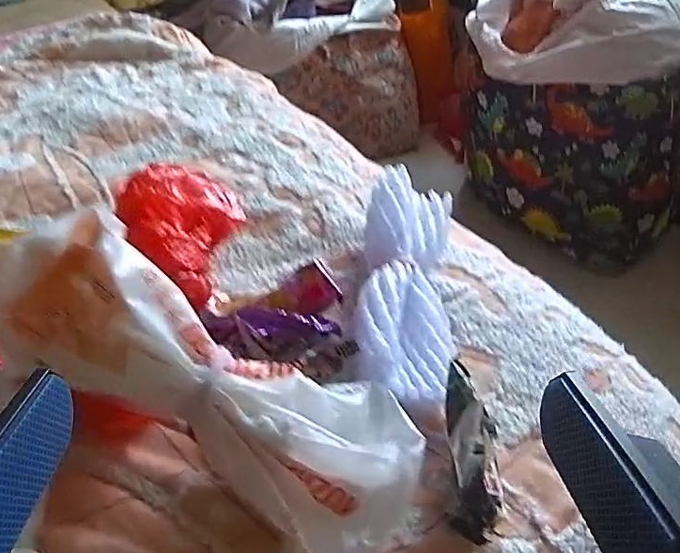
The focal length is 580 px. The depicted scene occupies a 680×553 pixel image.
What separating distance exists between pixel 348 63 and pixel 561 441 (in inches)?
52.34

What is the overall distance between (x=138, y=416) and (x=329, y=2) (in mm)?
1319

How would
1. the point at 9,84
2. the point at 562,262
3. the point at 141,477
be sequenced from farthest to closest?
the point at 562,262 → the point at 9,84 → the point at 141,477

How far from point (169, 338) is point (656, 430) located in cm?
25.6

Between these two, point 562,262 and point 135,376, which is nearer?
point 135,376

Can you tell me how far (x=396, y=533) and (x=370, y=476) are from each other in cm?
4.9

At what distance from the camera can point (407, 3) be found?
1.477 metres

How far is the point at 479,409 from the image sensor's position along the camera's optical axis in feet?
0.714

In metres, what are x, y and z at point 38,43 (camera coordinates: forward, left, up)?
(0.659, 0.410, 0.310)

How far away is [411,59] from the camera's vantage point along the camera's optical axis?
1497 millimetres

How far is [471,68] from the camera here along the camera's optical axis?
47.22 inches

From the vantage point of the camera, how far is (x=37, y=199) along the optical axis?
36.8cm

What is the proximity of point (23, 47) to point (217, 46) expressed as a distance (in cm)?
73.3

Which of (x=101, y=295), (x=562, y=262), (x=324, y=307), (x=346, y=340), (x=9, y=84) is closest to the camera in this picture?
(x=101, y=295)

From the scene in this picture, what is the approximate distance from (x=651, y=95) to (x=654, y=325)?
1.509 feet

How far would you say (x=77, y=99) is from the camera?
1.661 ft

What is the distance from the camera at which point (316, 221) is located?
14.54 inches

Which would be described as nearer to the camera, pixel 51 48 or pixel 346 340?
pixel 346 340

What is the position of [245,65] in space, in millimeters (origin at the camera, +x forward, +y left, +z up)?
(1285, 221, 497)

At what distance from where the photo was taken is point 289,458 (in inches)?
7.58

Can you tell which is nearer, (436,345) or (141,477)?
(141,477)

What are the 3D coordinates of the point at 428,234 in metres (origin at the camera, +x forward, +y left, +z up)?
(0.326, -0.051, 0.024)

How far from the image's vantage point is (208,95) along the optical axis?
0.528 meters
